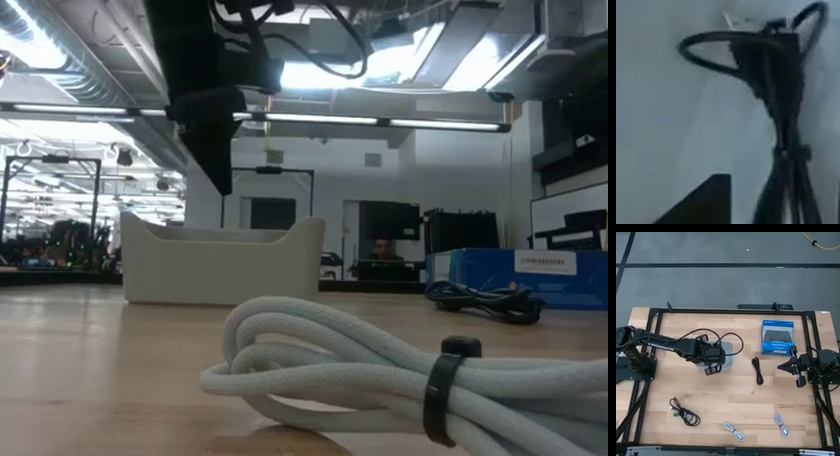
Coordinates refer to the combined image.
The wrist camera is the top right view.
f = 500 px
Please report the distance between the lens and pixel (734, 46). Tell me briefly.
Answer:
I'd estimate 0.221 meters.
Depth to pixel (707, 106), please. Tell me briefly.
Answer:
Approximately 0.238 meters.
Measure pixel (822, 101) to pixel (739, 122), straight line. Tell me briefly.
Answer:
Estimated: 0.040 meters.
